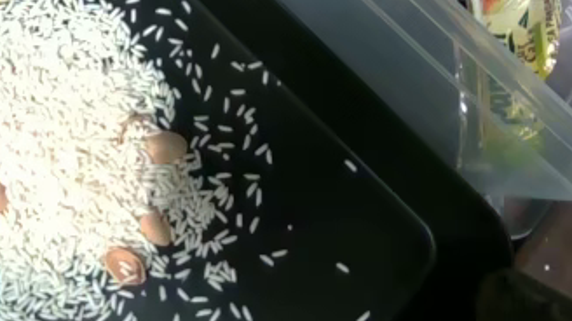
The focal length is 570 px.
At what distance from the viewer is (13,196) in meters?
0.214

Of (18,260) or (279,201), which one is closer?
(18,260)

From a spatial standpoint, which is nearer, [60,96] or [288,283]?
[60,96]

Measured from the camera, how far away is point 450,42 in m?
0.170

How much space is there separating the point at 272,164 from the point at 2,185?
110 millimetres

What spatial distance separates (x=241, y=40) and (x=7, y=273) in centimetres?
13.4

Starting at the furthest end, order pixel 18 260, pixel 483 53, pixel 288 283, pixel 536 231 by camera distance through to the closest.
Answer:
pixel 536 231 → pixel 288 283 → pixel 18 260 → pixel 483 53

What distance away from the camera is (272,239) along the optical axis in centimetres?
24.3

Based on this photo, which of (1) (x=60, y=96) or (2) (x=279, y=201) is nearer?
(1) (x=60, y=96)

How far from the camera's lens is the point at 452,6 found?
0.157 meters

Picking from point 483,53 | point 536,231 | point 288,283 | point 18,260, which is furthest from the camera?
point 536,231

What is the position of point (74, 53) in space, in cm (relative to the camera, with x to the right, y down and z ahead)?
(-8.8, -4.4, 22.5)

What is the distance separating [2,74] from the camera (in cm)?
21.6

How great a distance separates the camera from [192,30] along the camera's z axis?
24.0 cm

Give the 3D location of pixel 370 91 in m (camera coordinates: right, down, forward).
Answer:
(0.032, -0.027, 0.219)

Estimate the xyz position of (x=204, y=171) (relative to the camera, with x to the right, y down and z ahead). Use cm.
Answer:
(-3.4, 0.5, 23.7)

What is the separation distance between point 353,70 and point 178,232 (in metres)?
0.096

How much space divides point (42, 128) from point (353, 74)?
124 mm

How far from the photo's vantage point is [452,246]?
0.842 ft

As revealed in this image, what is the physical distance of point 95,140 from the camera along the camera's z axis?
0.224 m

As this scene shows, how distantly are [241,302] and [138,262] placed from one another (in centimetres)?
4.5

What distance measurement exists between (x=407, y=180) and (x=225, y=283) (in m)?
0.088

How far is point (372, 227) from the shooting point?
0.838 ft
